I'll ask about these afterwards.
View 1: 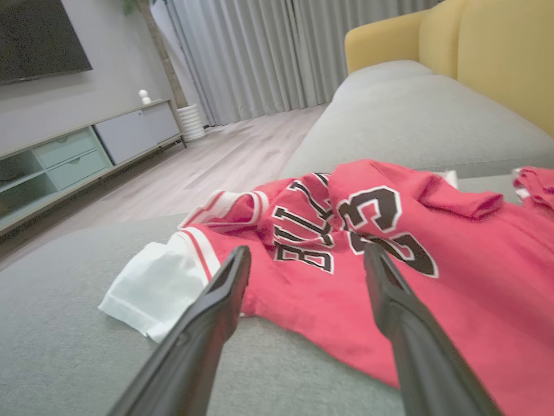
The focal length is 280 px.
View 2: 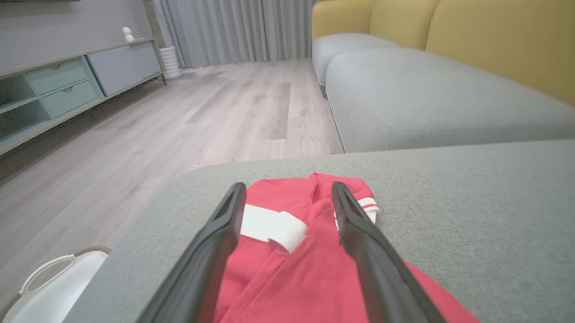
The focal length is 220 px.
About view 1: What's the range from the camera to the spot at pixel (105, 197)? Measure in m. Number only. 2.20
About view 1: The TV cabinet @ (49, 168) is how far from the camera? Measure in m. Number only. 1.88
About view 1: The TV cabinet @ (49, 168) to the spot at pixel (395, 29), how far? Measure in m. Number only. 2.61
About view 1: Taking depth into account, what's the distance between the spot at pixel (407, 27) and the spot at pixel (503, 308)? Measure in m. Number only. 2.63
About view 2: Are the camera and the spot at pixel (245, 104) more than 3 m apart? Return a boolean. False
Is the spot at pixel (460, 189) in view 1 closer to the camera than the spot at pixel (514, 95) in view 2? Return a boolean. True
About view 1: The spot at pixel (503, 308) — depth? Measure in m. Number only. 0.16
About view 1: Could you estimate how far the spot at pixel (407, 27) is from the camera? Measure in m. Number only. 2.18
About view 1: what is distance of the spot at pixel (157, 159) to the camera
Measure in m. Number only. 2.93
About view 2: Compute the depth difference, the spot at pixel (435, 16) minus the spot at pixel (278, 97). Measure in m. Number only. -0.59
